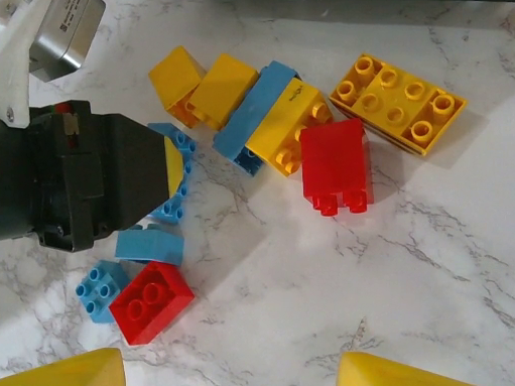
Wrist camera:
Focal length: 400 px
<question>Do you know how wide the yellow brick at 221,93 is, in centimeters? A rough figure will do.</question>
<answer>Roughly 4 centimeters</answer>
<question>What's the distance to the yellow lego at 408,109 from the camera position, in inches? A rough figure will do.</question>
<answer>Roughly 8 inches</answer>
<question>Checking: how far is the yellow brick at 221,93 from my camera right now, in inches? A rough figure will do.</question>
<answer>Roughly 10 inches</answer>
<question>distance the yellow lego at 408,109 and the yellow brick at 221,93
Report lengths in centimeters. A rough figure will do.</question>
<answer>Roughly 11 centimeters</answer>
